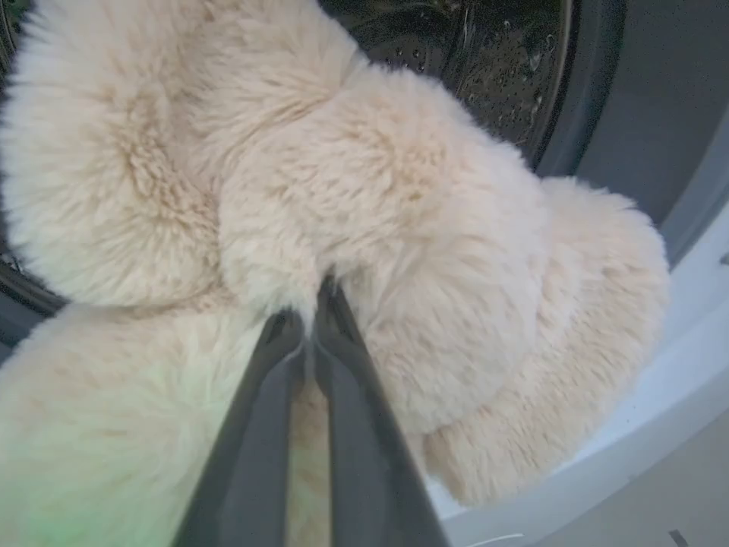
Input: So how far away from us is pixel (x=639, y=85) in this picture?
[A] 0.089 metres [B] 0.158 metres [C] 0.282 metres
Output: B
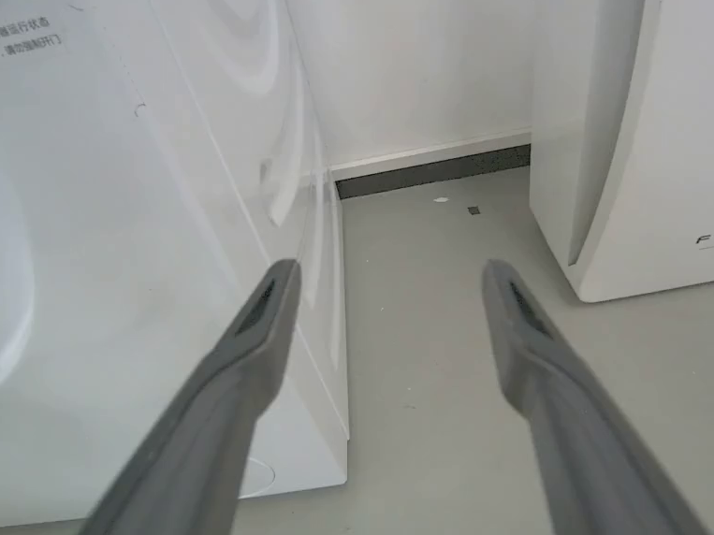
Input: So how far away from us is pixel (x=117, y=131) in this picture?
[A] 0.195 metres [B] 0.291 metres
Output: A
